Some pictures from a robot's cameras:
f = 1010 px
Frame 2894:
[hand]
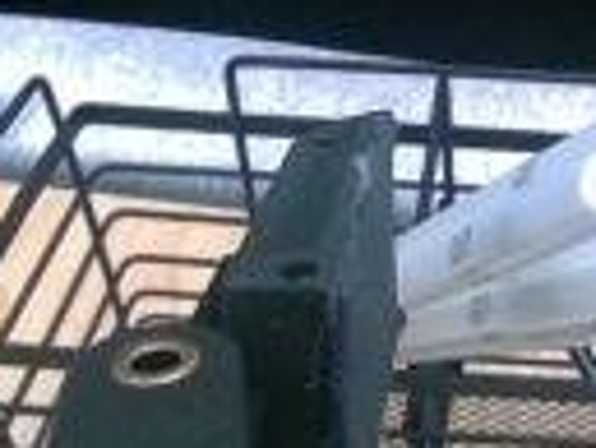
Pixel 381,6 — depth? 1.28 metres
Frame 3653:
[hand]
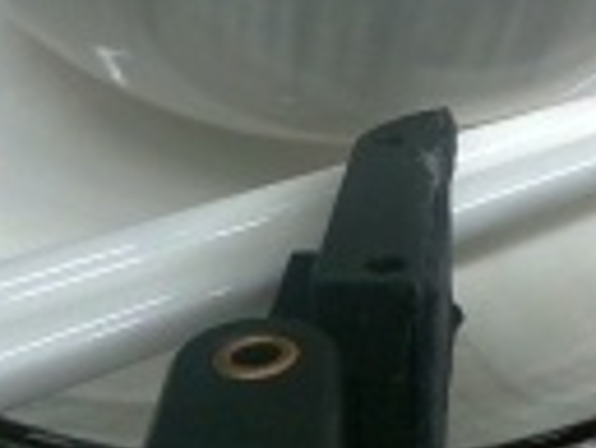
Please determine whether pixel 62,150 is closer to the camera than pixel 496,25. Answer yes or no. no
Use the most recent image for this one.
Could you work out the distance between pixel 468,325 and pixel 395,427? 0.06 metres
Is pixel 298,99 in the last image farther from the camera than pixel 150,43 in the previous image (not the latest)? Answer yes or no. no
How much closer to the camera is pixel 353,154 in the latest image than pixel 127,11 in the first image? 1.33 metres
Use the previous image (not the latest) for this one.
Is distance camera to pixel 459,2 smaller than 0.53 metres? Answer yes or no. no
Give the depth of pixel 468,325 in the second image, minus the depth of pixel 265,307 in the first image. 0.05 metres
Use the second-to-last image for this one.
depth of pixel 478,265 0.14 metres
